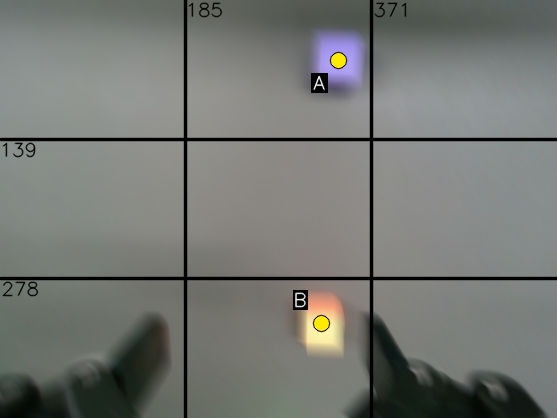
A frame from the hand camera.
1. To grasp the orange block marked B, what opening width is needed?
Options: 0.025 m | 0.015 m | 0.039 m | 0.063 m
0.063 m
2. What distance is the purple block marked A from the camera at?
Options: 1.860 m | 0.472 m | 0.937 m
0.472 m
